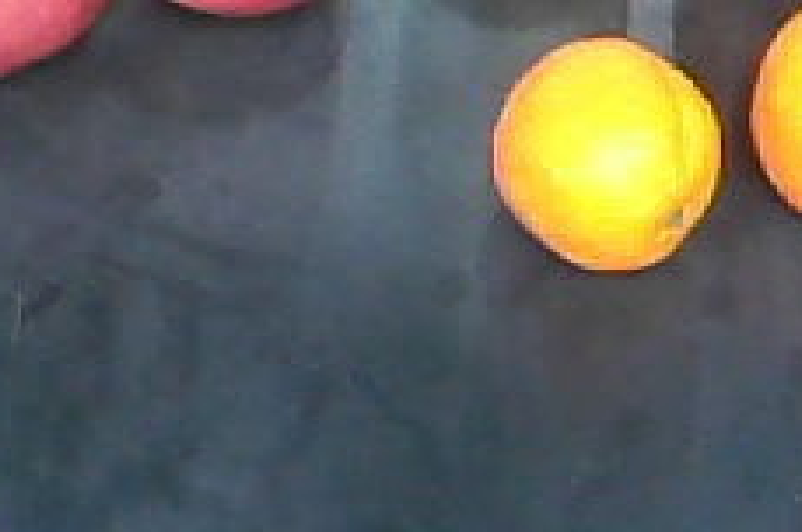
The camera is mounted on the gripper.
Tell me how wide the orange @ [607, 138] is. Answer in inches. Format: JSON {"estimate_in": 2.8}
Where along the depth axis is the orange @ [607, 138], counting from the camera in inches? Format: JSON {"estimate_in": 21.5}
